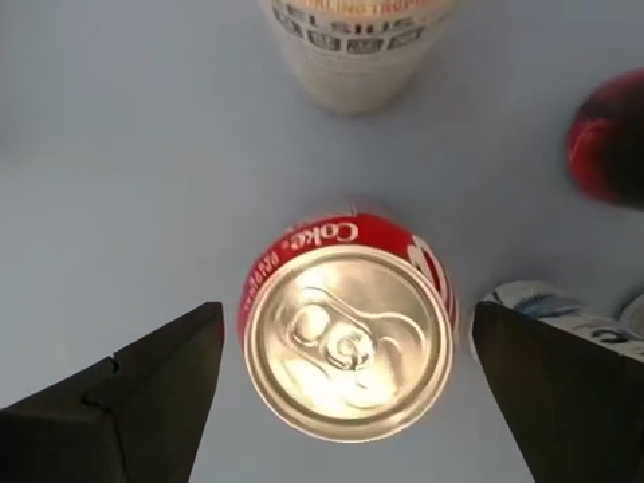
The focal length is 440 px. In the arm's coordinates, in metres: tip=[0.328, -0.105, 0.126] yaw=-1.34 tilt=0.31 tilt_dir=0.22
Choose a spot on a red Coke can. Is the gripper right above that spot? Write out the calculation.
Red Coke can: pixel (345, 341)
Spot straight below the gripper: (348, 321)
Offset right in the picture ≈ -0.001 m
Offset up in the picture ≈ -0.005 m
Picture right, in the arm's axes = (cos(yaw), sin(yaw)) = (cos(-1.34), sin(-1.34)) = (0.229, -0.973)
Picture up, in the arm's axes = (-sin(yaw), cos(yaw)) = (0.973, 0.229)
Move = offset right · picture right + offset up · picture up = -0.001 · (0.229, -0.973) + (-0.005) · (0.973, 0.229) = (-0.005, 0.000) m
Goal = tip + move = (0.328, -0.105) + (-0.005, 0.000) = (0.323, -0.105) m
Distance to move = √((-0.005)² + 0.000²) = 0.005 m
Lined up (within 0.02 m)? 0.005 < 0.02, so yes
